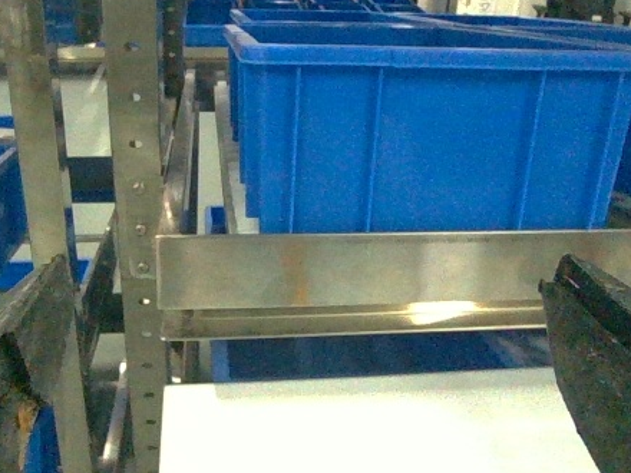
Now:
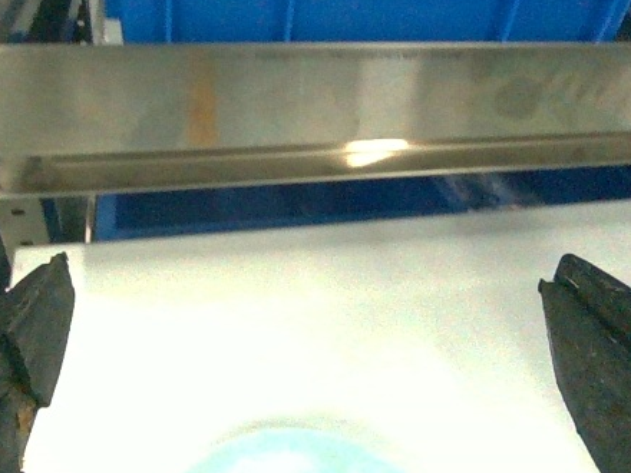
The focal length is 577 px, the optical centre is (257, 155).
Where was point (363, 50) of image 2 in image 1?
[420, 237]
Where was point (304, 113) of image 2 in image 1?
[380, 282]
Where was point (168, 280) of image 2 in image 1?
[277, 413]
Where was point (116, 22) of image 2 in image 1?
[255, 219]
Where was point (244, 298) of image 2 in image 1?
[337, 430]
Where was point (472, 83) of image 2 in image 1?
[500, 260]
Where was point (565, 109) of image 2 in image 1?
hidden
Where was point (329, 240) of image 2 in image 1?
[401, 387]
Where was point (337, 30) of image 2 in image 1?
[400, 224]
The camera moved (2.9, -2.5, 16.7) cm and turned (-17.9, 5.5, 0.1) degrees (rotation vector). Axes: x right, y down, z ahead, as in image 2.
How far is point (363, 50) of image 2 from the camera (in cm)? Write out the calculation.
Same point in image 1: (420, 237)
Lens distortion: small
Corrected for the turn = (420, 237) rotated by (17.9, -5.5, -0.1) degrees = (362, 55)
Parallax in y = 55 - 50 = 5 px, too small to triangulate
Depth ~ 33.0 cm
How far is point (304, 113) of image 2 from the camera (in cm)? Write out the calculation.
Same point in image 1: (380, 282)
Lens distortion: small
Corrected for the turn = (380, 282) rotated by (17.9, -5.5, -0.1) degrees = (321, 99)
Parallax in x = 321 - 304 = 17 px
Pixels from centre = 321 - 257 = 64 px
Depth = (focal length * move right - pixels from centre * move ahead) / parallax = (577 * 2.9 - 64 * 16.7) / 17 = (1673.3 - 1068.8) / 17 = 604.5 / 17 = 35.6 cm
